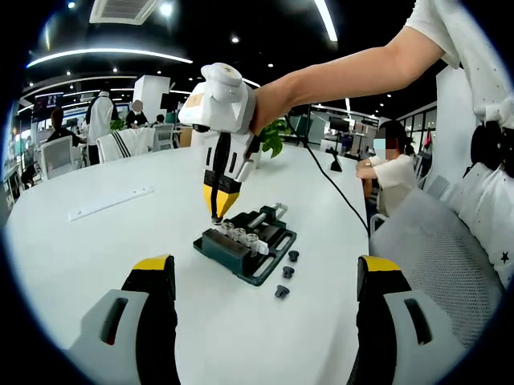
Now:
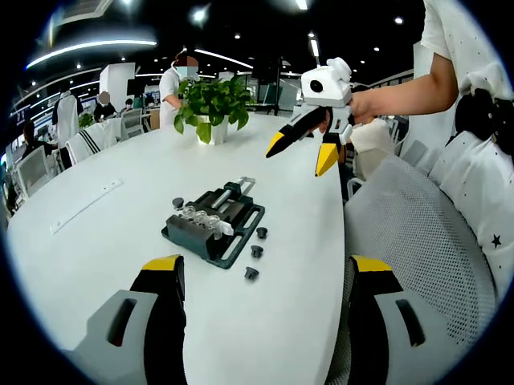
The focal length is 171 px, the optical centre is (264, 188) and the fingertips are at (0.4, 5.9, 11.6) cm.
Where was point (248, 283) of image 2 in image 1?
[277, 302]
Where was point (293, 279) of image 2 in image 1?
[320, 301]
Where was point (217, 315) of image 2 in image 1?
[244, 329]
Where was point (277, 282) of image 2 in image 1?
[305, 303]
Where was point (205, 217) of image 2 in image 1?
[243, 235]
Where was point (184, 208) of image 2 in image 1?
[222, 223]
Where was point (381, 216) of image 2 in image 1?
[404, 247]
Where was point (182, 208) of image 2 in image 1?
[220, 224]
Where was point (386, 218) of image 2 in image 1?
[409, 248]
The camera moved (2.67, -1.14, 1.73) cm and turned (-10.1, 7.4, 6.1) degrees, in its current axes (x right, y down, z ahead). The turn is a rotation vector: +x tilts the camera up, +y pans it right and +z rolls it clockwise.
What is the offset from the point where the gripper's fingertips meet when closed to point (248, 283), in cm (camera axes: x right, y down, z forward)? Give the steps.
Match in image 1: (277, 302)
Lens distortion: too large to triangulate
Estimated depth: about 20.0 cm
Right of the camera: about -2.1 cm
Down from the camera: about 12.7 cm
From the fingertips = (right, down, depth) - fingertips = (-2.1, 12.7, 20.0) - (0.4, 5.9, 11.6) = (-2.5, 6.8, 8.4) cm
Between the fingers? no
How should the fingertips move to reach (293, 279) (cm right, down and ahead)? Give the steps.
Match in image 1: (320, 301)
Lens distortion: too large to triangulate
Estimated depth: about 20.9 cm
Right of the camera: about 4.0 cm
Down from the camera: about 12.6 cm
From the fingertips = (right, down, depth) - fingertips = (4.0, 12.6, 20.9) - (0.4, 5.9, 11.6) = (3.6, 6.7, 9.3) cm
Between the fingers? no
